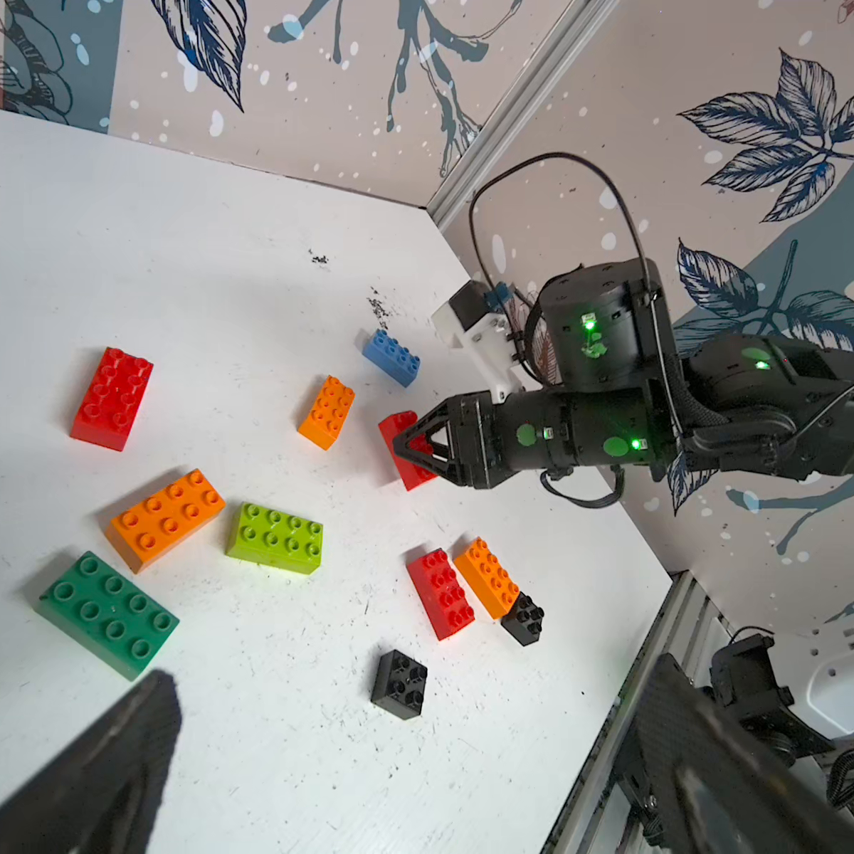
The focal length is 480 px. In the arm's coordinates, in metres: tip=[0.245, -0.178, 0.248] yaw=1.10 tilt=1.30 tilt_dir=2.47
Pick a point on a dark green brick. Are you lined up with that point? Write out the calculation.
Dark green brick: pixel (100, 609)
Going straight down, the gripper lands at: (130, 820)
Error right in the picture ≈ -0.050 m
Error up in the picture ≈ 0.078 m
Picture right, in the arm's axes = (cos(yaw), sin(yaw)) = (cos(1.10), sin(1.10)) = (0.454, 0.891)
Picture up, in the arm's axes = (-sin(yaw), cos(yaw)) = (-0.891, 0.454)
Move = error right × picture right + error up × picture up = -0.050 × (0.454, 0.891) + 0.078 × (-0.891, 0.454) = (-0.092, -0.009) m
Goal = tip + move = (0.245, -0.178) + (-0.092, -0.009) = (0.153, -0.187) m
Length of the move = √((-0.092)² + (-0.009)²) = 0.092 m
Lined up (within 0.02 m)? 0.092 ≥ 0.02, so no
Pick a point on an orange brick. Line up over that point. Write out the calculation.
Orange brick: pixel (186, 505)
Going straight down, the gripper lands at: (130, 820)
Error right in the picture ≈ -0.027 m, after correcting for the viewing angle (in raw pixels, the point is right of the landing spot)
Error up in the picture ≈ 0.148 m
Picture right, in the arm's axes = (cos(yaw), sin(yaw)) = (cos(1.10), sin(1.10)) = (0.454, 0.891)
Picture up, in the arm's axes = (-sin(yaw), cos(yaw)) = (-0.891, 0.454)
Move = error right × picture right + error up × picture up = -0.027 × (0.454, 0.891) + 0.148 × (-0.891, 0.454) = (-0.144, 0.043) m
Goal = tip + move = (0.245, -0.178) + (-0.144, 0.043) = (0.101, -0.135) m
Length of the move = √((-0.144)² + 0.043²) = 0.150 m
Lined up before moving (within 0.02 m)? 0.150 ≥ 0.02, so no
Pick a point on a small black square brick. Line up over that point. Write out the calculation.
Small black square brick: pixel (399, 686)
Going straight down, the gripper lands at: (130, 820)
Error right in the picture ≈ 0.146 m
Error up in the picture ≈ 0.075 m
Picture right, in the arm's axes = (cos(yaw), sin(yaw)) = (cos(1.10), sin(1.10)) = (0.454, 0.891)
Picture up, in the arm's axes = (-sin(yaw), cos(yaw)) = (-0.891, 0.454)
Move = error right × picture right + error up × picture up = 0.146 × (0.454, 0.891) + 0.075 × (-0.891, 0.454) = (-0.001, 0.164) m
Goal = tip + move = (0.245, -0.178) + (-0.001, 0.164) = (0.244, -0.014) m
Length of the move = √((-0.001)² + 0.164²) = 0.164 m
Lined up before moving (within 0.02 m)? 0.164 ≥ 0.02, so no
